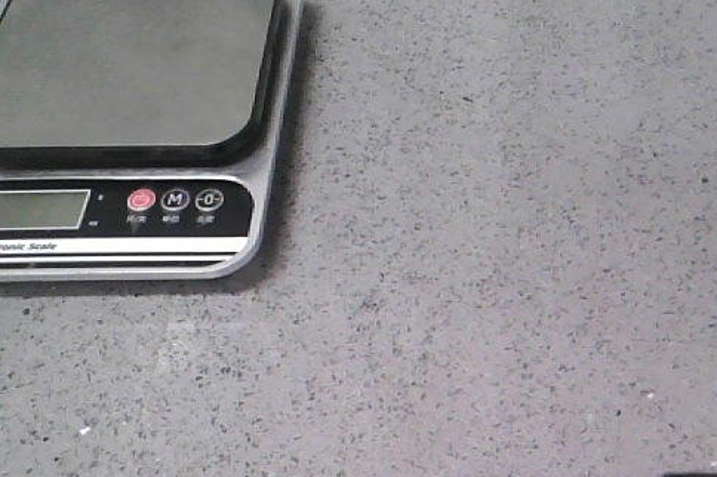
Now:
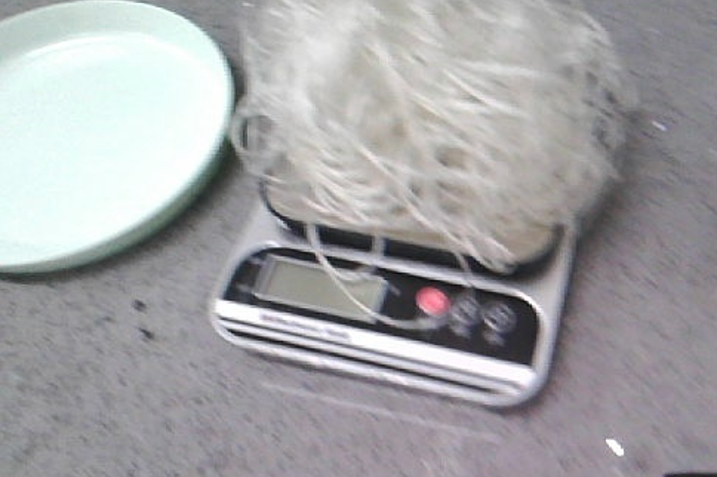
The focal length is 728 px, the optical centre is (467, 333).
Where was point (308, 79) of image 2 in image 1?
out of view
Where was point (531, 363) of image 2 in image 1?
[246, 234]
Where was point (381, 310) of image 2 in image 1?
[85, 216]
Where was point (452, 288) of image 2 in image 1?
[159, 183]
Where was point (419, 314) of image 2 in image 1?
[127, 213]
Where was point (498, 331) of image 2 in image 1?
[210, 212]
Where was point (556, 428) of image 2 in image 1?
[286, 293]
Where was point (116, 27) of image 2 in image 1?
out of view
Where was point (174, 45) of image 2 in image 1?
out of view
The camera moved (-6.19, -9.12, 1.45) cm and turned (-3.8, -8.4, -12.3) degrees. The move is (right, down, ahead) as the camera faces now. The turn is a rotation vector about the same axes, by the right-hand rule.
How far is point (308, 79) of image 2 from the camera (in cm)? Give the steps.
Same point in image 1: out of view, so can't triangulate
Depth by eye ≈ 29.2 cm
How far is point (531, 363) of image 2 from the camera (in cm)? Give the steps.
Same point in image 1: (246, 234)
Lens distortion: small
With the camera's turn undone = (246, 234) rotated by (3.8, 8.4, 12.3) degrees = (386, 155)
Shift in y = 155 - 363 = -208 px
Pixels from centre = 155 - 333 = -178 px
Depth = (focal length · move down - pixels from centre · move ahead) / shift = (728 · (-9.12) - (-178) · 1.45) / (-208) = (-6639.36 - (-258.1)) / (-208) = -6381.26 / (-208) = 30.7 cm
